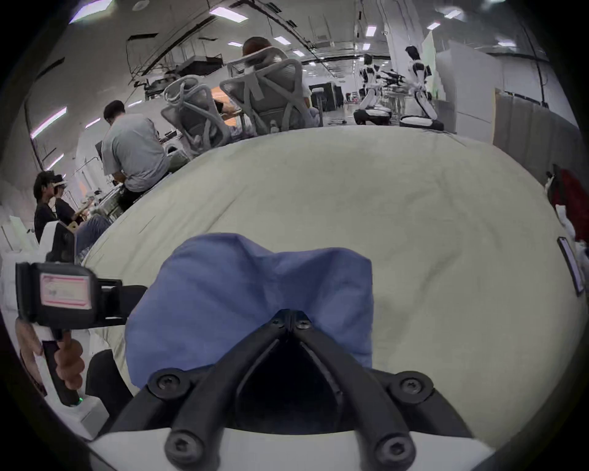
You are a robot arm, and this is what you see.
- Is the spot at pixel (192, 179) more in the foreground than the spot at pixel (186, 155)? Write 1 for yes and 0 for no.
- 1
- Is the spot at pixel (384, 368) more in the foreground than the spot at pixel (333, 86)? Write 1 for yes and 0 for no.
- 1
- Is the spot at pixel (387, 136) more in the foreground than the spot at pixel (181, 118)? Write 1 for yes and 0 for no.
- 1
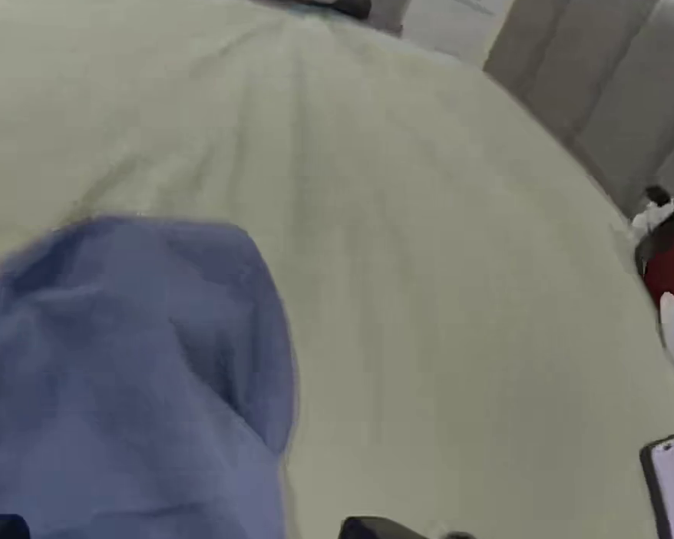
- Is the spot at pixel (312, 498) more in the foreground than the spot at pixel (137, 100)? Write 1 for yes and 0 for no.
- 1
- Is the spot at pixel (0, 256) more in the foreground than the spot at pixel (396, 162)? Write 1 for yes and 0 for no.
- 1
- Is the spot at pixel (413, 358) more in the foreground than the spot at pixel (424, 524)? Write 1 for yes and 0 for no.
- 0
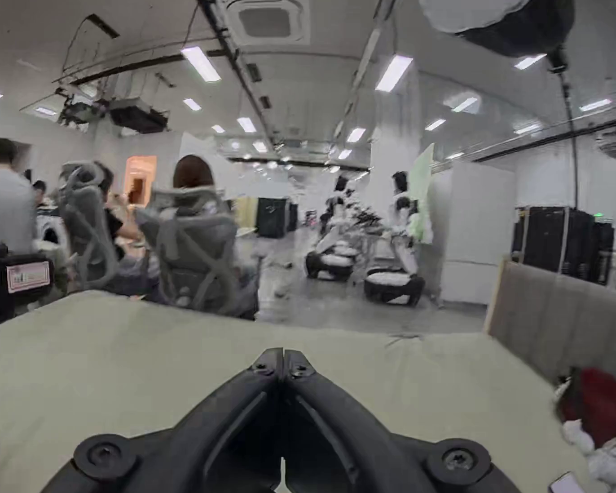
- Is the spot at pixel (473, 121) more in the foreground than the spot at pixel (477, 252)? Write 1 for yes and 0 for no.
- 0
- Is the spot at pixel (342, 349) more in the foreground than the spot at pixel (74, 224)? Write 1 for yes and 0 for no.
- 1
- Is the spot at pixel (295, 212) more in the foreground than the spot at pixel (72, 312)? Write 1 for yes and 0 for no.
- 0
